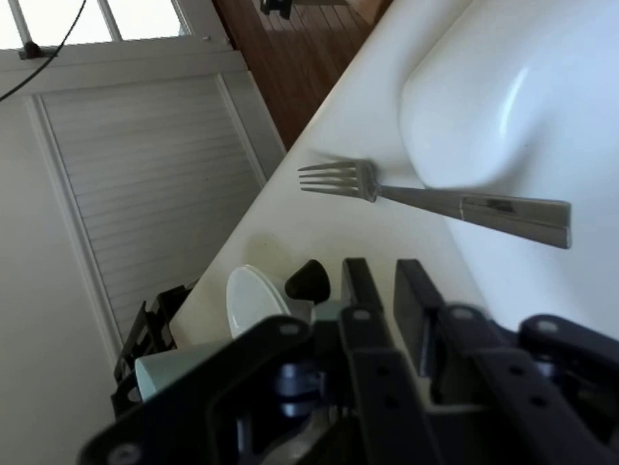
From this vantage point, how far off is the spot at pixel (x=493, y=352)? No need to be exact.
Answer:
11 cm
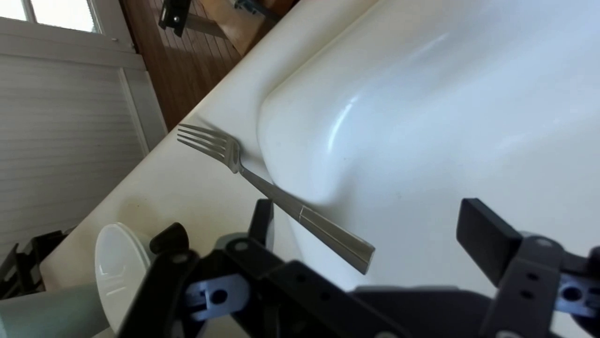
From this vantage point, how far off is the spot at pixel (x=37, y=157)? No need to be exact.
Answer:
161 cm
